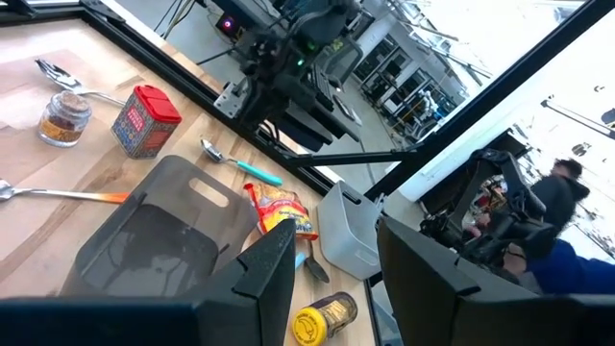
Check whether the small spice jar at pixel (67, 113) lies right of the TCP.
no

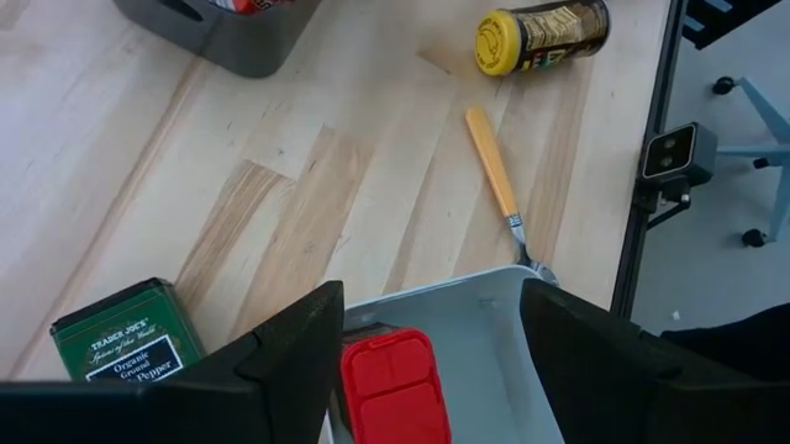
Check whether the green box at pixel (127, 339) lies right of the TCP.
no

